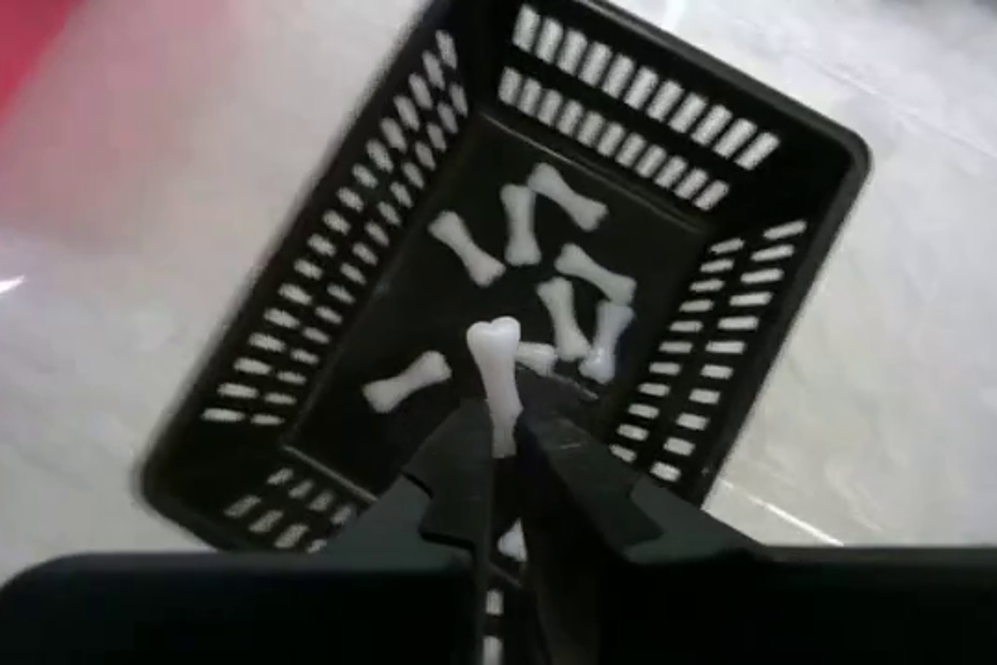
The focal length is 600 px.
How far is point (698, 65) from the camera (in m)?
0.143
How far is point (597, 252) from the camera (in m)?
0.187
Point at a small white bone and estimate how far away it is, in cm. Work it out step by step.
Position in the image: (429, 370)
Edge pixels: (370, 402), (446, 360)
Span in the image = sqrt((446 - 370)^2 + (402 - 360)^2) = 87 px
Physical span ≈ 2.6 cm
Depth = focal length * physical span / span in the image = 600 * 2.6 / 87 = 17.9 cm
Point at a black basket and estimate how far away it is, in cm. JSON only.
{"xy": [547, 82], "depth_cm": 17.1}
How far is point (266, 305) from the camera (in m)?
0.140
